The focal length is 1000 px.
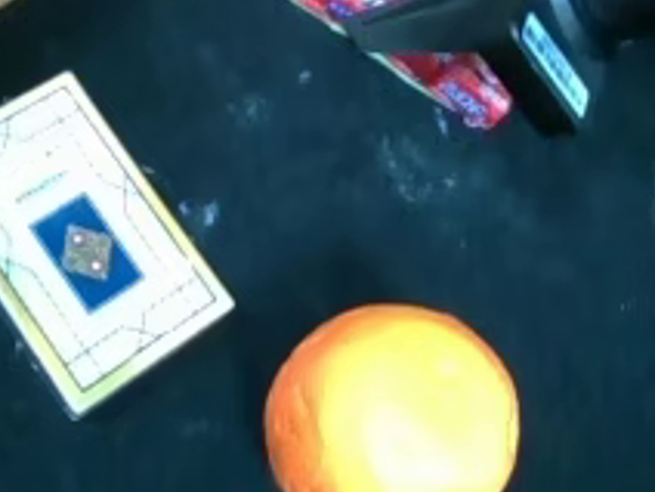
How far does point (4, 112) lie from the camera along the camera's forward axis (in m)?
0.308

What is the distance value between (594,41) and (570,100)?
0.83 inches

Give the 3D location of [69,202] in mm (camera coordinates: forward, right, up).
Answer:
(307, -81, 14)

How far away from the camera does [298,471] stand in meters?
0.287

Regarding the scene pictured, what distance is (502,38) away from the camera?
301 mm

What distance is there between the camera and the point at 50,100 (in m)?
0.314

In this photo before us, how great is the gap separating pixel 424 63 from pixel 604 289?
106 millimetres

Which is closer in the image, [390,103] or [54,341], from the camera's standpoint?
[54,341]

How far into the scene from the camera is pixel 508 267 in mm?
371

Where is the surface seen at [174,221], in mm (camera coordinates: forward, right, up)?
(334, -52, 8)

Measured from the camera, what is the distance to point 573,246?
38.3 centimetres

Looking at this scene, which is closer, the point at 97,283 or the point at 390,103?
the point at 97,283

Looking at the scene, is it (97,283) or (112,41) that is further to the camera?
(112,41)

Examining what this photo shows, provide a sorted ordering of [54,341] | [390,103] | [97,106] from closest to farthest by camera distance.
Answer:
[54,341]
[97,106]
[390,103]

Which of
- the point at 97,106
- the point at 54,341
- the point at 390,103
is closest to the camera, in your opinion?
the point at 54,341

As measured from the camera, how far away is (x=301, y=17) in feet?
1.222

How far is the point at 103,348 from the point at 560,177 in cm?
18.8

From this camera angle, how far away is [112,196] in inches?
12.26

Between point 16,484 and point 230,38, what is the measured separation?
0.171 metres

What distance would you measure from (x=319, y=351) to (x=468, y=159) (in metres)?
0.125

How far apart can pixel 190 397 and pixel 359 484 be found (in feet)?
0.240

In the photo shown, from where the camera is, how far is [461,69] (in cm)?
37.3

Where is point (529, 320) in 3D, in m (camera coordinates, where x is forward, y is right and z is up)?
(0.367, 0.070, -0.026)
